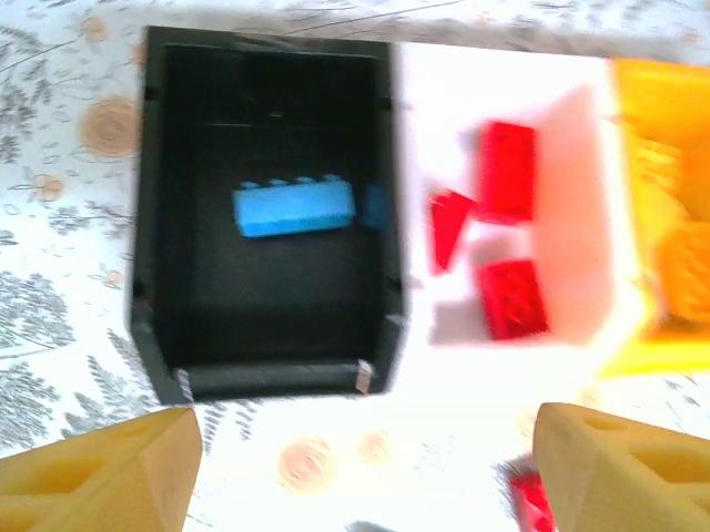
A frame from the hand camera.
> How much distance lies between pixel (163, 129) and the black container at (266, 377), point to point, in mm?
about 130 mm
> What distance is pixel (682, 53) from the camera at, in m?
about 0.342 m
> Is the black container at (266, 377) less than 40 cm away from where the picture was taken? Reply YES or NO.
YES
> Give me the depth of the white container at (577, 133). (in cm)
about 24.1 cm
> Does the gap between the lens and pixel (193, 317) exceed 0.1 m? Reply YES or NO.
YES
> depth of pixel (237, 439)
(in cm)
about 25.1 cm
